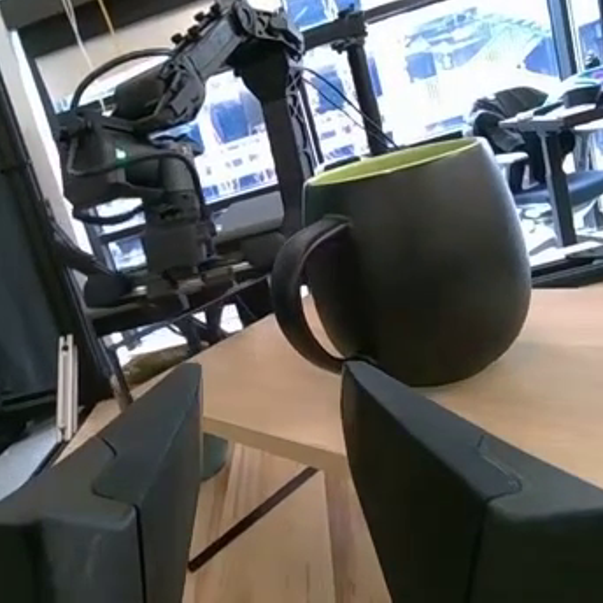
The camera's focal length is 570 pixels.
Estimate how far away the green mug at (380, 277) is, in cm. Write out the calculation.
Actual span ≈ 11.7 cm
Endpoints: (274, 305), (524, 240)
Span in the image = √((524 − 274)² + (305 − 240)²) = 258 px
Depth = focal length × actual span / span in the image = 570 × 11.7 / 258 = 25.8 cm
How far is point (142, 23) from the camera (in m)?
3.364
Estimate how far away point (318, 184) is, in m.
0.258
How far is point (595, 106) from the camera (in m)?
2.075
